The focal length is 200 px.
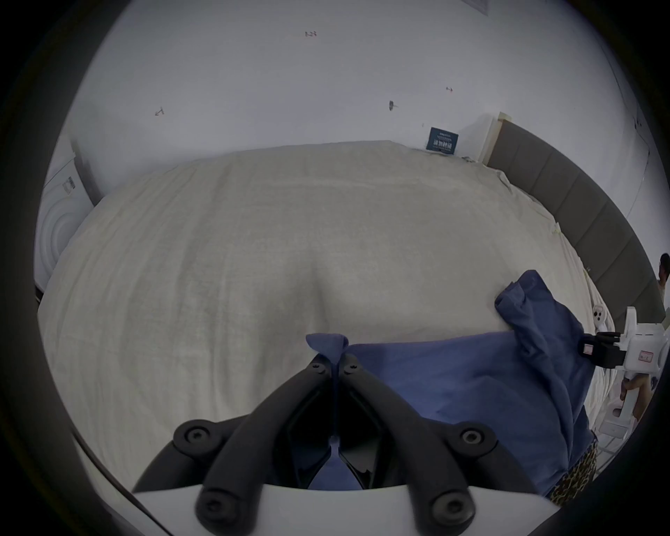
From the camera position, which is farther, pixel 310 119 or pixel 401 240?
pixel 310 119

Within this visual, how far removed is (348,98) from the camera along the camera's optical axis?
58.6 centimetres

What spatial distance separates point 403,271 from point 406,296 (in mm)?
44

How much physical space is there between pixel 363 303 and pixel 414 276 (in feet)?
0.308

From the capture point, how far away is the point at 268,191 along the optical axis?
40.4 cm

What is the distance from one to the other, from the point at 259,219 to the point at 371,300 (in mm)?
242

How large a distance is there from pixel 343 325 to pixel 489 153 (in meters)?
1.156

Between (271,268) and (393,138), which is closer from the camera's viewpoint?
(271,268)

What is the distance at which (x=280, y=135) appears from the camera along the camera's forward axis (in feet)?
2.195

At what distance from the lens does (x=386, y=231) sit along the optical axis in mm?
339

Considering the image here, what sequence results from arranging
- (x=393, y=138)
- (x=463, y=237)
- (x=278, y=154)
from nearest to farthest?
1. (x=463, y=237)
2. (x=278, y=154)
3. (x=393, y=138)

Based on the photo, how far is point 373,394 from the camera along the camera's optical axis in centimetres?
6.7

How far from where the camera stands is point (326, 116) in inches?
25.09

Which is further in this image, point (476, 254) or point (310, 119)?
point (310, 119)

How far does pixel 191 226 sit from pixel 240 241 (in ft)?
0.443

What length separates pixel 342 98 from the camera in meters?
0.586

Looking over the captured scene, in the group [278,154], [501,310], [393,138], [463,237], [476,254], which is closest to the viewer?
[501,310]

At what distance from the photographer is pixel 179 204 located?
0.370 meters

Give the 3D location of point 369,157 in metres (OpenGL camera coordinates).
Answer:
(0.109, 0.358, -0.570)

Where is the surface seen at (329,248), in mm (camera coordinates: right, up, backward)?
(-10, 31, -305)

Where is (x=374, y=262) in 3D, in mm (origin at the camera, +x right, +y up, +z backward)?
(58, 9, -294)

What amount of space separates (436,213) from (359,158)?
322 millimetres

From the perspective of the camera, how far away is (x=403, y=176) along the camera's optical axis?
49.4cm
